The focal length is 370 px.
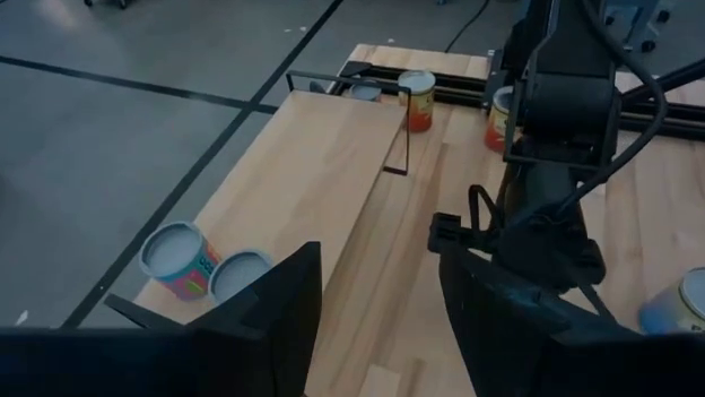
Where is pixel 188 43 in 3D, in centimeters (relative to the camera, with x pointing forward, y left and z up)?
(291.4, 131.4, 123.6)

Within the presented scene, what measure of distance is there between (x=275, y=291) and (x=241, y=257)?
0.303 m

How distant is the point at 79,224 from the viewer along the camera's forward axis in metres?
1.839

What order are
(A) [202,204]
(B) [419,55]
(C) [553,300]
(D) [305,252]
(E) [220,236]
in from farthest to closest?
(A) [202,204] > (B) [419,55] > (E) [220,236] > (D) [305,252] > (C) [553,300]

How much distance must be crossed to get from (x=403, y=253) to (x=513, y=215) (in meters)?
0.291

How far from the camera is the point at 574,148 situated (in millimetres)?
302

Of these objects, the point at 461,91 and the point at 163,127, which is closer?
the point at 461,91

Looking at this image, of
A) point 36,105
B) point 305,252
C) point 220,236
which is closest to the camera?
point 305,252

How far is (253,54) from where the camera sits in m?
2.701

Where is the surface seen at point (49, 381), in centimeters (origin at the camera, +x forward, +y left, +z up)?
(3.5, 2.9, -1.8)

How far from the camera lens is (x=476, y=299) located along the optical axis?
0.270ft

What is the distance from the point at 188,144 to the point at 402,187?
185.5 cm

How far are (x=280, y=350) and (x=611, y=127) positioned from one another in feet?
1.058

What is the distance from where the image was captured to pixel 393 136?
517 millimetres

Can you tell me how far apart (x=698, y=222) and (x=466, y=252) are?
67.0 centimetres

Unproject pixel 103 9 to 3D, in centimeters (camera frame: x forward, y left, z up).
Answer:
(345.9, 236.9, 179.3)

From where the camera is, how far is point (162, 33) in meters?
3.065

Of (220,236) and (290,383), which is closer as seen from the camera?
(290,383)

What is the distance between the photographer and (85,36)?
10.306 feet

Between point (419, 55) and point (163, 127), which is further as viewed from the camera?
point (163, 127)

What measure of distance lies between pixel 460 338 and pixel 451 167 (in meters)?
0.603

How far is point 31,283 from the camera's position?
164.2cm

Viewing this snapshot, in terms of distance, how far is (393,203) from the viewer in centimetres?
63.2
